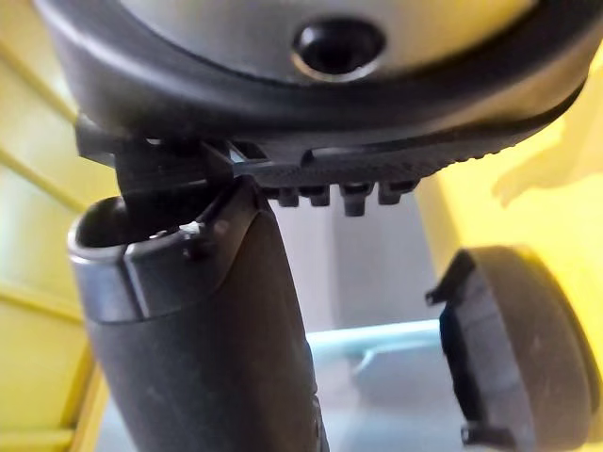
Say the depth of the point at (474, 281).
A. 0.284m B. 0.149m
B. 0.149m
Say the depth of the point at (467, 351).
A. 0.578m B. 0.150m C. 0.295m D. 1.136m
B. 0.150m
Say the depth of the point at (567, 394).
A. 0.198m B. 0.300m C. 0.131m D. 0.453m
C. 0.131m
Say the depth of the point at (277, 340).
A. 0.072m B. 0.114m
A. 0.072m
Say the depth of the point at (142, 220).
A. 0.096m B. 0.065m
B. 0.065m
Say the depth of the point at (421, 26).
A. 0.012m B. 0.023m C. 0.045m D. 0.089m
C. 0.045m
